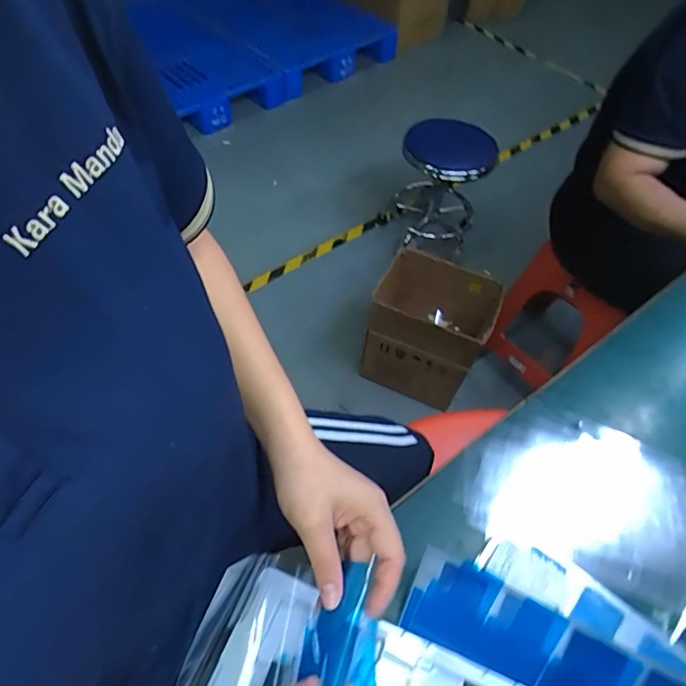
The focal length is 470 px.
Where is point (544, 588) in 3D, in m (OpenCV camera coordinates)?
(0.205, 0.252, 0.486)

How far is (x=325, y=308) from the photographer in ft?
5.334

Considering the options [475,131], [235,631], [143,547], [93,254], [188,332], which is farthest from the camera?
[475,131]

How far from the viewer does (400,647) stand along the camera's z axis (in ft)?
1.345

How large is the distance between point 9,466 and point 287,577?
1.086ft

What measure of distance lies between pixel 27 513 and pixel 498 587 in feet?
1.436

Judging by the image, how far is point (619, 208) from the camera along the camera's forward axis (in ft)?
3.130

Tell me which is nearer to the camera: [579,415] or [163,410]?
[163,410]

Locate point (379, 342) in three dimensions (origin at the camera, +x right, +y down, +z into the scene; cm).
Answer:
(9.9, 0.1, 132.3)

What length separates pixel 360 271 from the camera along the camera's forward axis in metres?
1.548

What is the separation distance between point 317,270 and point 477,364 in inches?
25.00

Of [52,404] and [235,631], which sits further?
[235,631]

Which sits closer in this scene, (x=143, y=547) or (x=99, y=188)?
(x=99, y=188)

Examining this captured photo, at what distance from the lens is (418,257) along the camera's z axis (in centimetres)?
139.7

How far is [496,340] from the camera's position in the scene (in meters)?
1.428

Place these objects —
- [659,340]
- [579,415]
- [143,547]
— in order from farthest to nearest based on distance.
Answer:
[659,340]
[579,415]
[143,547]

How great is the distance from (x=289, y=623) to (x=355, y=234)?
1562mm

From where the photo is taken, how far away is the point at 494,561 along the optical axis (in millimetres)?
497

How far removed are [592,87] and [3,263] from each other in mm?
2862

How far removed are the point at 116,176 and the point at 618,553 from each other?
613mm

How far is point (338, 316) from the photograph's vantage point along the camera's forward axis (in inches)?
62.66

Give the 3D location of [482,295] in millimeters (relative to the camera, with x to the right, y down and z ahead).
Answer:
(378, -128, 1333)

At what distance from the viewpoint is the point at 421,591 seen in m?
0.489
